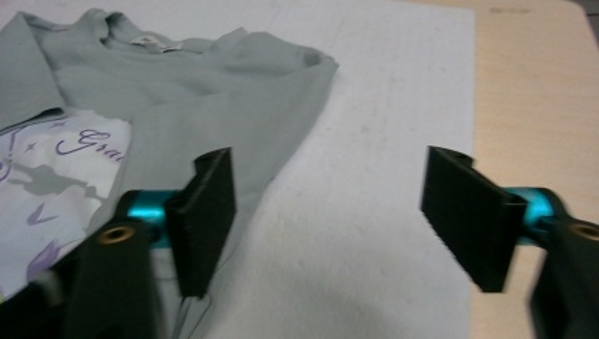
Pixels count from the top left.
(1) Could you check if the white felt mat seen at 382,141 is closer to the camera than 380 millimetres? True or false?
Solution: true
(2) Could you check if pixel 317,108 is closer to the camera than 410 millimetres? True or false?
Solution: true
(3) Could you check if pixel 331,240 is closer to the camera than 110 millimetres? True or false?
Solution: false
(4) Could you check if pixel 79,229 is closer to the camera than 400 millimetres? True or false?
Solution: true
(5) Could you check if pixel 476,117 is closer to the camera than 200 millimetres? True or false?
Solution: false
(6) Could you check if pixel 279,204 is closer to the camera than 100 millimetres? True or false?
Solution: false
